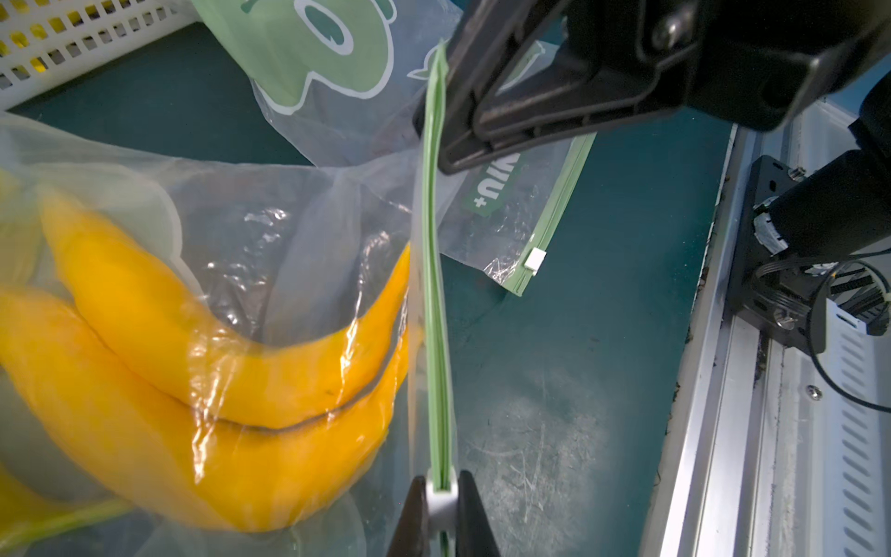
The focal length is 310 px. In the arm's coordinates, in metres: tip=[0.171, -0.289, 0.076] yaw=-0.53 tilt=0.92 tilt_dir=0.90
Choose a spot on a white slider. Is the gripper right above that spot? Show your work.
White slider: at (442, 504)
Where the gripper would land: (441, 464)
Gap right in the image ≈ -0.002 m
Gap up in the image ≈ -0.008 m
Image right, in the arm's axes = (cos(yaw), sin(yaw)) = (cos(-0.53), sin(-0.53)) = (0.863, -0.506)
Image up, in the arm's axes = (-sin(yaw), cos(yaw)) = (0.506, 0.863)
Move = gap right · image right + gap up · image up = -0.002 · (0.863, -0.506) + (-0.008) · (0.506, 0.863) = (-0.006, -0.006) m
Goal = tip + move = (0.171, -0.289) + (-0.006, -0.006) = (0.165, -0.295) m
Length of the move = √((-0.006)² + (-0.006)²) = 0.008 m
Lined up (within 0.02 m)? 0.008 < 0.02, so yes
